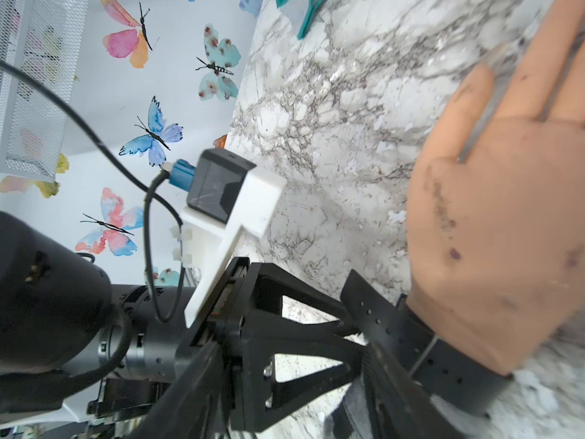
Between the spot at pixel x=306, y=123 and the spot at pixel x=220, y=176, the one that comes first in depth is the spot at pixel x=220, y=176.
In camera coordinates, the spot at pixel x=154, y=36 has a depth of 51.2 cm.
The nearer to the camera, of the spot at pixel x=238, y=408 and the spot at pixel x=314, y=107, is the spot at pixel x=238, y=408.
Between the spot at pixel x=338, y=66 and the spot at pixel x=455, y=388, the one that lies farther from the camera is the spot at pixel x=338, y=66.
